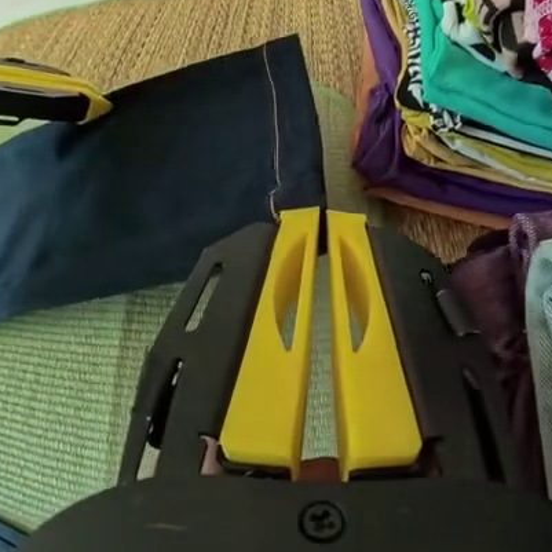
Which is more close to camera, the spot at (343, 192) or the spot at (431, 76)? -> spot at (431, 76)
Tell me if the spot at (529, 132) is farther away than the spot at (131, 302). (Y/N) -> N.
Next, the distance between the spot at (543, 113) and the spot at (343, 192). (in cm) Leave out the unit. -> 17.3
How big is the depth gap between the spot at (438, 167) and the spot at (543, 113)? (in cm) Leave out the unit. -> 7.3
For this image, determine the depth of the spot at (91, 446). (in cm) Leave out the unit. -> 27.6
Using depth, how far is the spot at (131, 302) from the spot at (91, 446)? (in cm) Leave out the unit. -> 12.1
